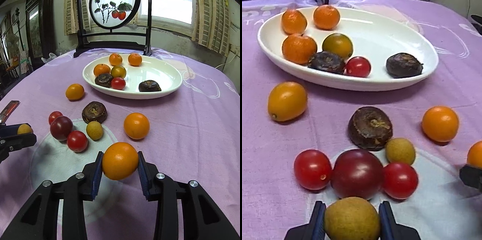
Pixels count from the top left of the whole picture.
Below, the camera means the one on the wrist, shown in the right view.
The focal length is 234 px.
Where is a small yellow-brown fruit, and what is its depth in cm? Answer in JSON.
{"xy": [352, 223], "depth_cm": 10.2}
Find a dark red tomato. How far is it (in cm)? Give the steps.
Pixel: (357, 173)
Endpoints: (332, 172), (383, 175)
Span in the image = sqrt((383 - 332)**2 + (175 - 172)**2) = 51 px
True span ~ 3.6 cm
Distance = focal length * true span / span in the image = 234 * 3.6 / 51 = 16.5 cm
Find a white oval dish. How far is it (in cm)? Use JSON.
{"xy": [393, 38], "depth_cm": 37.0}
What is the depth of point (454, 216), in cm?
18.4
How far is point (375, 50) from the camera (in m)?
0.337
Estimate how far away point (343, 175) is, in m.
0.159
